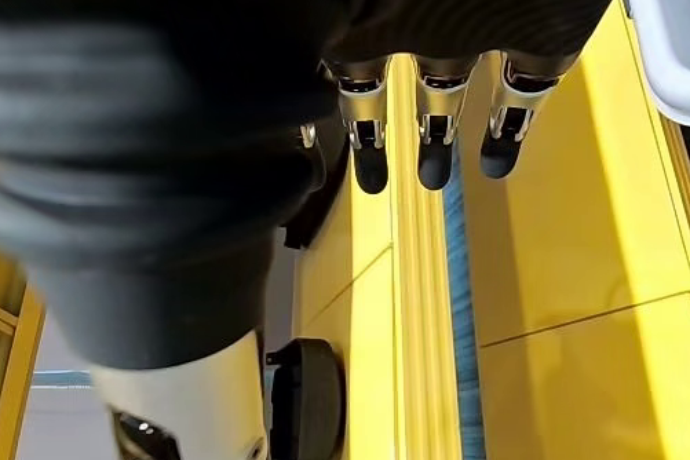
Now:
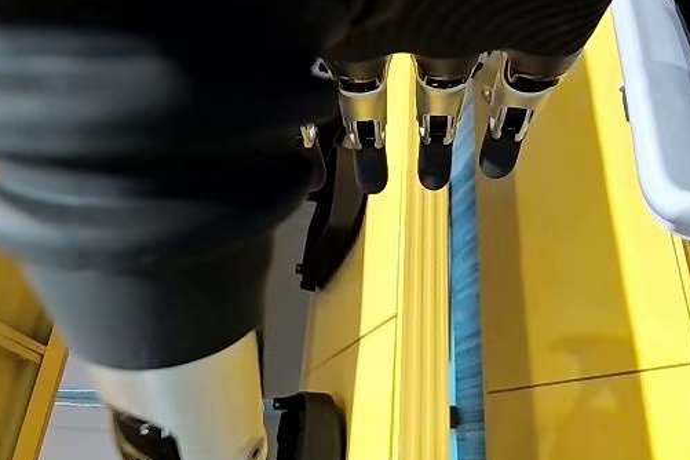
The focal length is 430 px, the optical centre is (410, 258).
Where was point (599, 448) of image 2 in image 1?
[597, 387]
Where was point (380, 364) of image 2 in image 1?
[377, 297]
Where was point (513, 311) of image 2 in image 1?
[502, 265]
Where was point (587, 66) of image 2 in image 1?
hidden
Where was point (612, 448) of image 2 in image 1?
[609, 385]
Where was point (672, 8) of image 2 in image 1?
out of view
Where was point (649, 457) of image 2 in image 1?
[647, 390]
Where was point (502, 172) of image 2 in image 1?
on the gripper
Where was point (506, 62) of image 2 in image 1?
on the gripper
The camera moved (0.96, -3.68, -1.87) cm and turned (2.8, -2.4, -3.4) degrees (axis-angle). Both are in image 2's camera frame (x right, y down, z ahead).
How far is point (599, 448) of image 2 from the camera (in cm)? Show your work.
Match in image 1: (597, 387)
Lens distortion: small
Corrected for the turn = (597, 387) rotated by (-2.8, 2.4, 3.4) degrees = (613, 425)
Shift in y = 425 − 448 = -23 px
Pixels from centre = 425 − 258 = 167 px
Depth = (focal length × move down − pixels from centre × move ahead) / shift = (430 × (-3.68) − 167 × (-1.87)) / (-23) = (-1582.4 − (-312.29)) / (-23) = -1270.11 / (-23) = 55.2 cm
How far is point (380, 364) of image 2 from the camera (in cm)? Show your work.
Match in image 1: (377, 297)
Lens distortion: small
Corrected for the turn = (377, 297) rotated by (-2.8, 2.4, 3.4) degrees = (392, 317)
Shift in y = 317 − 364 = -47 px
Pixels from centre = 317 − 258 = 59 px
Depth = (focal length × move down − pixels from centre × move ahead) / shift = (430 × (-3.68) − 59 × (-1.87)) / (-47) = (-1582.4 − (-110.33)) / (-47) = -1472.07 / (-47) = 31.3 cm
